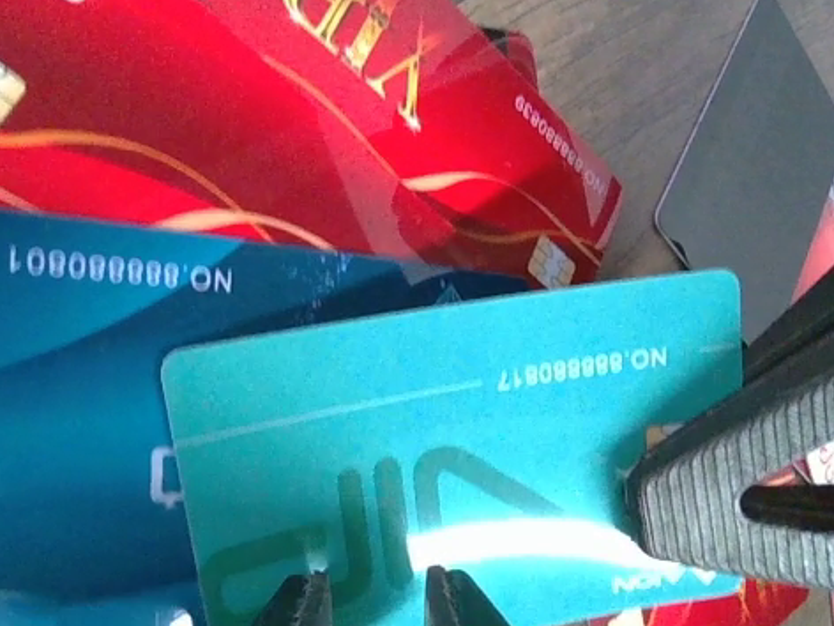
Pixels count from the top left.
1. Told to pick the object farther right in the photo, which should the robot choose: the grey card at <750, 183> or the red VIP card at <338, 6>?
the grey card
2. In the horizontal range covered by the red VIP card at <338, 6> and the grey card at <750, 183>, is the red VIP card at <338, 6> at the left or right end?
left
